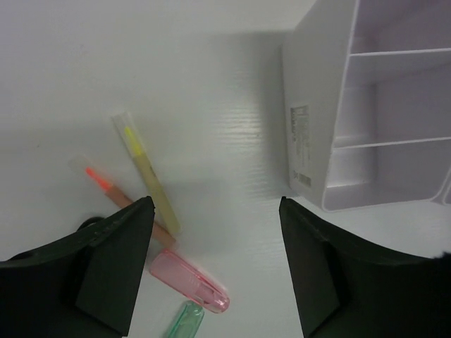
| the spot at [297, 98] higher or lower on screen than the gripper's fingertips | Higher. |
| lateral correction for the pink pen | Left 43 millimeters. |
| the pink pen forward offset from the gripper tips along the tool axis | 10 millimeters. |
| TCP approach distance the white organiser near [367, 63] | 70 millimeters. |
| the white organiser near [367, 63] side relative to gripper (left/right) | Right. |
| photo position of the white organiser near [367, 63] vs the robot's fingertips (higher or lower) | Higher. |
